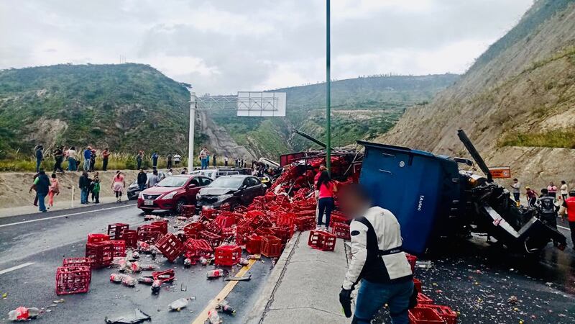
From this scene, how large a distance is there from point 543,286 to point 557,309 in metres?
1.28

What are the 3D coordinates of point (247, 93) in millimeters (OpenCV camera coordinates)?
(-3674, -6323, 35906)

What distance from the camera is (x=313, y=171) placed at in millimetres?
15398

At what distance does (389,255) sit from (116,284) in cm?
465

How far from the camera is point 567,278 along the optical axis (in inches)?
297

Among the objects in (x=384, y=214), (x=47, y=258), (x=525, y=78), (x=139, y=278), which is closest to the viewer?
(x=384, y=214)

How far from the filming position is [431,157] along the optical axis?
26.8 feet

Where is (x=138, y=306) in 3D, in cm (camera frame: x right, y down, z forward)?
(-203, 196, 530)

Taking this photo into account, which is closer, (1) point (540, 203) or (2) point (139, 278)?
(2) point (139, 278)

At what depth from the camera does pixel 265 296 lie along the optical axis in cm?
529

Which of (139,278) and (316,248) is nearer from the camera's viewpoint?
(139,278)

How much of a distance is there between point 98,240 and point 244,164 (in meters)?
43.2

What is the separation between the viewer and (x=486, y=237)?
1221 cm

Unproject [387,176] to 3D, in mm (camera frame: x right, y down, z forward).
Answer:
(2235, 315, 8750)

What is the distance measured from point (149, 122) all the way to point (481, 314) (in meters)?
50.8

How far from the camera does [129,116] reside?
1992 inches

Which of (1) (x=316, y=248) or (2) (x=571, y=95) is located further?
(2) (x=571, y=95)

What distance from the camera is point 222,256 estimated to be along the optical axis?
24.6 feet

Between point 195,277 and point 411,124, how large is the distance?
4231 centimetres

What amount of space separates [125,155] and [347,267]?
34.4 metres

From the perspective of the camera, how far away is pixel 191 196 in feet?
52.4

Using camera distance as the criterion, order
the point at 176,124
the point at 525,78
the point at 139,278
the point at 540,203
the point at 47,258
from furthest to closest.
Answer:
1. the point at 176,124
2. the point at 525,78
3. the point at 540,203
4. the point at 47,258
5. the point at 139,278

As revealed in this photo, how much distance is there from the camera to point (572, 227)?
10367 millimetres
